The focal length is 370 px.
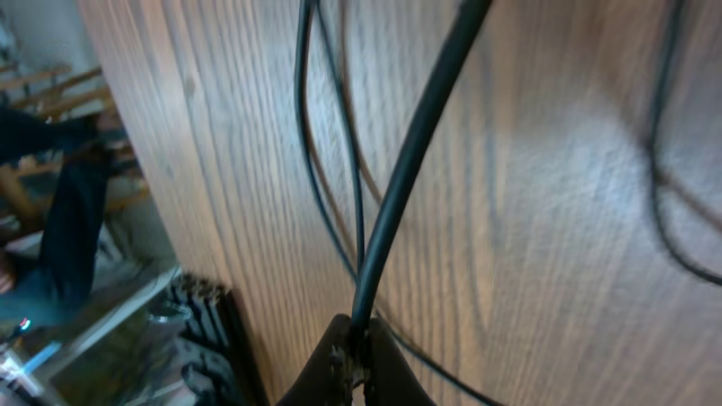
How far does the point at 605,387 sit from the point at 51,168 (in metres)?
1.32

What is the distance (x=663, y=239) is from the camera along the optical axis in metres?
0.14

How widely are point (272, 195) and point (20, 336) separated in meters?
1.21

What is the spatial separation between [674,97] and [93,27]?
1.007 feet

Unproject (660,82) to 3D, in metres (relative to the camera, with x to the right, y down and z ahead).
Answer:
(0.101, -0.041, 0.122)

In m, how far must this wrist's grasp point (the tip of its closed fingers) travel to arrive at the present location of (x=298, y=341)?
0.22

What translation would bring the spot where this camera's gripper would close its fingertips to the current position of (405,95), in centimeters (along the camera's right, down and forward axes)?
(2.0, -8.2, 6.8)

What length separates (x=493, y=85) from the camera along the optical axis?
146 millimetres

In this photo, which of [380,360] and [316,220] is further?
[316,220]

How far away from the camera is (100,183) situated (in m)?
1.03

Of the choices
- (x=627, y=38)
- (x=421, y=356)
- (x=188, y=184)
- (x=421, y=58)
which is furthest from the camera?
(x=188, y=184)

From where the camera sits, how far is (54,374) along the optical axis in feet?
4.04

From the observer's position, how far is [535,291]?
180 mm

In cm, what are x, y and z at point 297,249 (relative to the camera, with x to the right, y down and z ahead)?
(-4.3, 3.1, 24.5)

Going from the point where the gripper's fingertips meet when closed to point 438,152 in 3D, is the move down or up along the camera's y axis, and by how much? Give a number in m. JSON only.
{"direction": "up", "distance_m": 0.057}

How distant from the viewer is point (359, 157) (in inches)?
7.48

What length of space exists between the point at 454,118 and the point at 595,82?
2.08 inches

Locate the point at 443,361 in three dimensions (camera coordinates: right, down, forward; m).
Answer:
(0.052, 0.101, 0.234)

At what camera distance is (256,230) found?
10.02 inches

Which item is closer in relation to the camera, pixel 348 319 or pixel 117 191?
pixel 348 319

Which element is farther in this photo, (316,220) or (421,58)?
(316,220)

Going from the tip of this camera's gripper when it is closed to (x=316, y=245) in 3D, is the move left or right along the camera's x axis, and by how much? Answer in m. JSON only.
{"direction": "left", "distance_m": 0.028}

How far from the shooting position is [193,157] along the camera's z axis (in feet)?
0.81

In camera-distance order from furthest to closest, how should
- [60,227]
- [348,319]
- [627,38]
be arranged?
1. [60,227]
2. [627,38]
3. [348,319]

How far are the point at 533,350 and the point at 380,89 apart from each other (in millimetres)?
159

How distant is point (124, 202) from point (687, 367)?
4.429ft

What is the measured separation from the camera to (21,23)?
4.982 ft
